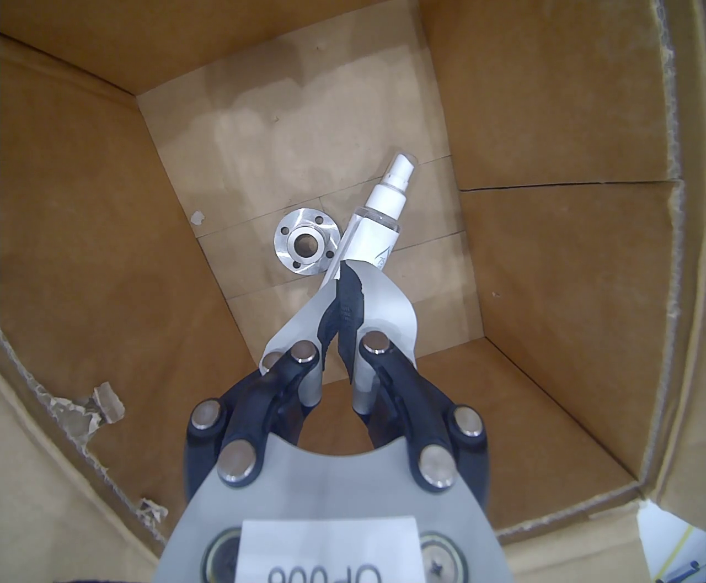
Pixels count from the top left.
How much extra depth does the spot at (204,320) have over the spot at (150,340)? 5.5 cm
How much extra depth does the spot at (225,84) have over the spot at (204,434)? 12.2 cm
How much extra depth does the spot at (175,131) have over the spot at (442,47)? 3.4 cm
